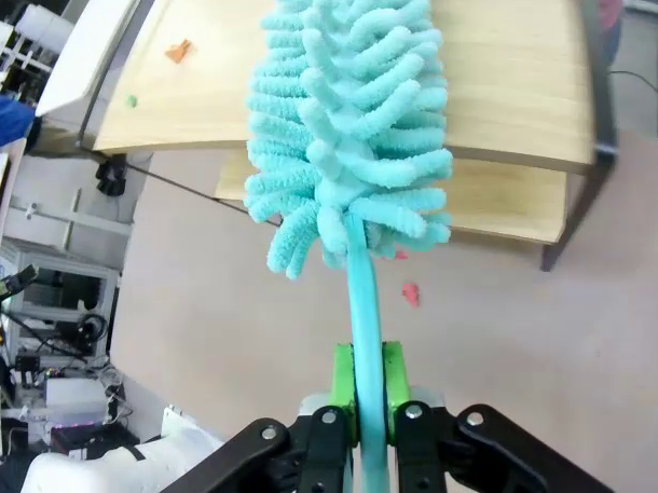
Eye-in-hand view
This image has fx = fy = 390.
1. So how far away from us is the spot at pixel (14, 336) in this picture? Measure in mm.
approximately 1406 mm
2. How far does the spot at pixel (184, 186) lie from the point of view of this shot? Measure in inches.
approximately 28.6 in
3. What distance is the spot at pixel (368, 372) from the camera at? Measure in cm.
approximately 12.4 cm
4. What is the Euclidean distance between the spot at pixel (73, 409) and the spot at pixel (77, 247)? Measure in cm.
approximately 122.5 cm
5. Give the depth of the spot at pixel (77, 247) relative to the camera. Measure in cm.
approximately 239.8 cm
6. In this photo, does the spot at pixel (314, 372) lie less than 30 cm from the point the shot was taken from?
nope
